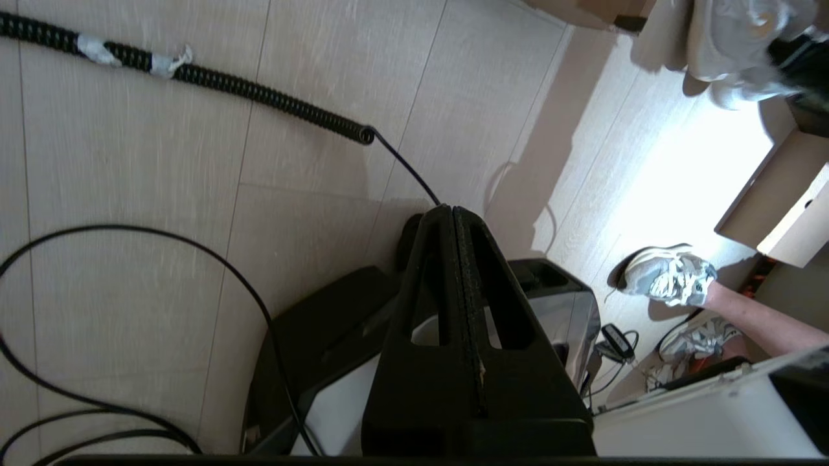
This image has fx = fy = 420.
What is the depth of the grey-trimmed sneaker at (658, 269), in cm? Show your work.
Physical size: about 19.4 cm
Edge pixels: (630, 261), (709, 284)
Apparent size = sqrt((709 - 630)^2 + (284 - 261)^2) = 82 px
Depth = focal length * physical size / apparent size = 420 * 19.4 / 82 = 99.4 cm
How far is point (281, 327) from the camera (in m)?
0.592
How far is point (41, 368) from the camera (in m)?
0.561
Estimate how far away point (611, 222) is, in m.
0.904
